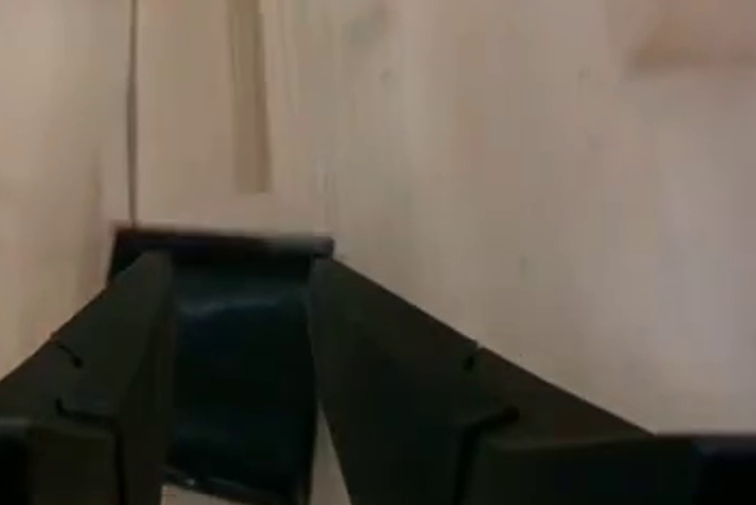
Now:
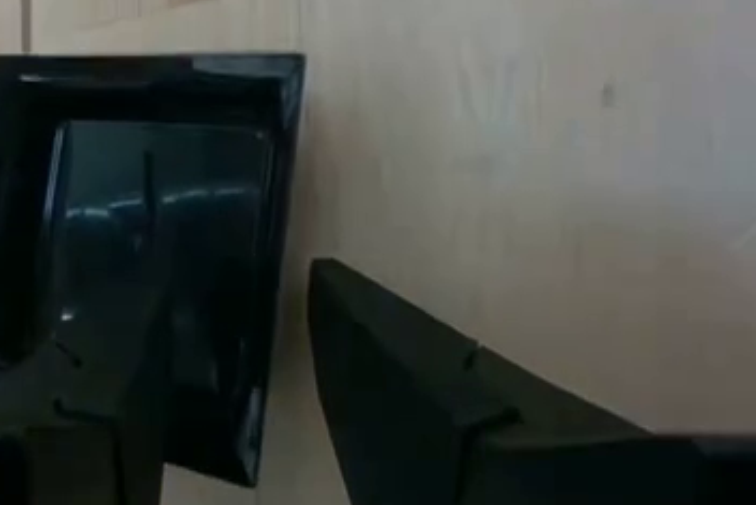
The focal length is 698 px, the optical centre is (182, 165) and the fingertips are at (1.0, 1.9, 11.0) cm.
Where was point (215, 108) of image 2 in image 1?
[271, 269]
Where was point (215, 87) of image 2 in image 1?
[271, 255]
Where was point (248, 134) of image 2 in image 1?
[293, 288]
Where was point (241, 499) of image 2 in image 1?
out of view
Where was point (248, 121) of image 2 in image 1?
[294, 279]
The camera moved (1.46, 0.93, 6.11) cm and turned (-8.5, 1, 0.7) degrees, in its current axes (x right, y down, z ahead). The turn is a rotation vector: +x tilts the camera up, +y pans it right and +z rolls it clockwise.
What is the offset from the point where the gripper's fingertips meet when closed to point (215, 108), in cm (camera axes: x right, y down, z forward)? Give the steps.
Same point in image 1: (271, 269)
Lens distortion: small
Without the rotation = (271, 269) rotated by (8.5, -1, -0.7) degrees = (258, 164)
Parallax in y = 164 - 108 = 56 px
Pixels from centre = 164 - 165 = -1 px
Depth = (focal length × move down - pixels from centre × move ahead) / parallax = (698 × 0.93 - (-1) × 6.11) / 56 = (649.14 - (-6.11)) / 56 = 655.25 / 56 = 11.7 cm
Right of the camera = (x - centre x) × depth / focal length = (215 - 182) × 11.7 / 698 = 0.6 cm
Down from the camera = (y - centre y) × depth / focal length = (108 - 165) × 11.7 / 698 = -1.0 cm
From the fingertips = (right, down, depth) - fingertips = (0.6, -1.0, 11.7) - (1.0, 1.9, 11.0) = (-0.4, -2.9, 0.7) cm
If I closed now, would that point be between the fingertips? no
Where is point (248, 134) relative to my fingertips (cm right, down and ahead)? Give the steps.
Same point in image 1: (293, 288)
Lens distortion: small
Without the rotation = (293, 288) rotated by (8.5, -1, -0.7) degrees = (280, 182)
Parallax in y = 182 - 134 = 48 px
Pixels from centre = 182 - 165 = 17 px
Depth = (focal length × move down - pixels from centre × move ahead) / parallax = (698 × 0.93 - 17 × 6.11) / 48 = (649.14 - 103.87) / 48 = 545.27 / 48 = 11.4 cm
Right of the camera = (x - centre x) × depth / focal length = (248 - 182) × 11.4 / 698 = 1.1 cm
Down from the camera = (y - centre y) × depth / focal length = (134 - 165) × 11.4 / 698 = -0.5 cm
From the fingertips = (right, down, depth) - fingertips = (1.1, -0.5, 11.4) - (1.0, 1.9, 11.0) = (0.1, -2.4, 0.4) cm
If I closed now, would that point be between the fingertips? no
